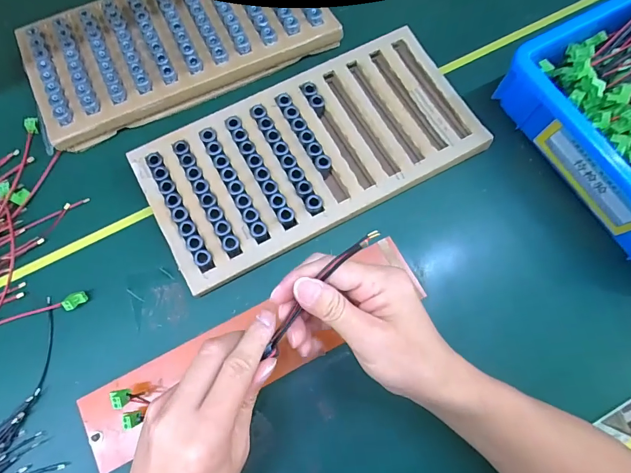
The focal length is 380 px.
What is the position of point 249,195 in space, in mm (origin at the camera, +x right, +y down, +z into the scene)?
(-71, -44, 393)

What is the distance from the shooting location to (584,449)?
291 mm

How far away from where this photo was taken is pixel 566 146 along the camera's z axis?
0.414 meters

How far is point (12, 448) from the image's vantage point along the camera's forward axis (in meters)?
0.336

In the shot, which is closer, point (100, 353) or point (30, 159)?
point (100, 353)

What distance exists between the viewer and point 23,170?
0.409 m

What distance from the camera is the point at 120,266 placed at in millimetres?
392

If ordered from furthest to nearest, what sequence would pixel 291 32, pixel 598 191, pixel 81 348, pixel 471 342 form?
1. pixel 471 342
2. pixel 291 32
3. pixel 598 191
4. pixel 81 348

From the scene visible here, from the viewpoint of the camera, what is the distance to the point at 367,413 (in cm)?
36.0

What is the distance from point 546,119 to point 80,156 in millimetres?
523

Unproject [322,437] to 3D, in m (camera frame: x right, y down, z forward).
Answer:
(0.005, 0.188, 0.356)

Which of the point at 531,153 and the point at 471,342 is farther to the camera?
the point at 471,342

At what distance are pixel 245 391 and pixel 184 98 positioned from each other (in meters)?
0.348

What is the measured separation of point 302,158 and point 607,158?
0.293 meters

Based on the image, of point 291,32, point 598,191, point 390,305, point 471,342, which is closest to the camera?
point 390,305

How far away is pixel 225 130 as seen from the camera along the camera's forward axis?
412 millimetres

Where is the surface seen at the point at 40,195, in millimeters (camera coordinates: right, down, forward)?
(-314, -47, 410)

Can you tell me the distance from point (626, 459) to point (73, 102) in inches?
24.07

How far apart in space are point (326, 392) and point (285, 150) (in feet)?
0.820

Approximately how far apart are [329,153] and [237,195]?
0.111m

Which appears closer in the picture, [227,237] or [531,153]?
[227,237]

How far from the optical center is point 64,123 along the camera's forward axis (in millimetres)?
407

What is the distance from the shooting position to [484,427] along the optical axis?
0.277m
